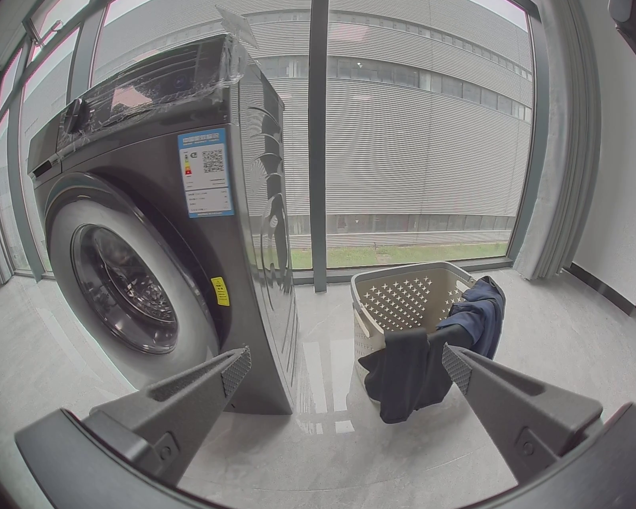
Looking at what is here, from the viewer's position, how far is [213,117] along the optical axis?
0.671 feet

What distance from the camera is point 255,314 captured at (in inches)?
13.24

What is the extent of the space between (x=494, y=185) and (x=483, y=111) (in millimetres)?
472

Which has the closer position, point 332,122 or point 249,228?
point 249,228

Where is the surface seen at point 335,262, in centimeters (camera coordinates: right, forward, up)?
(10.1, 120.4, -4.9)

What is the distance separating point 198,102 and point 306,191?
786mm

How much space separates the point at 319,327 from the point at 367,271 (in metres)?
0.470

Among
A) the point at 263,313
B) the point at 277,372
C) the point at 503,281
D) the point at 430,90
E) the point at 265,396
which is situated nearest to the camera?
the point at 263,313

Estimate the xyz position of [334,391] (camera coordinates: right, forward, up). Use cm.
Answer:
(4.5, 59.9, -44.2)

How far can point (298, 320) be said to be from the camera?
36.07 inches

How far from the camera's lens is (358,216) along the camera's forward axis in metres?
1.084

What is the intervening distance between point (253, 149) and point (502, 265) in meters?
1.722

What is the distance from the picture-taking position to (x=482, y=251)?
1.215 metres

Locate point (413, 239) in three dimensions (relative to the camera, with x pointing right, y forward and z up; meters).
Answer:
(0.566, 1.153, 0.089)

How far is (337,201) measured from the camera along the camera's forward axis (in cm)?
104.4

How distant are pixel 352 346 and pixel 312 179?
2.280ft

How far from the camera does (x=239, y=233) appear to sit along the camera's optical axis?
27.2 cm

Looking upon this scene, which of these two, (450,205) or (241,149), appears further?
(450,205)

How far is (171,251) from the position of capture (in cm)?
23.7

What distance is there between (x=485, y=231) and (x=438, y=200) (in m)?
0.499

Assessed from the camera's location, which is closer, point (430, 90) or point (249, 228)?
point (249, 228)

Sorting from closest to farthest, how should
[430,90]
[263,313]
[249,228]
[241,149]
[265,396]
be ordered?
[241,149] < [249,228] < [263,313] < [265,396] < [430,90]

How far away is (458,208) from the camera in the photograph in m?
1.069
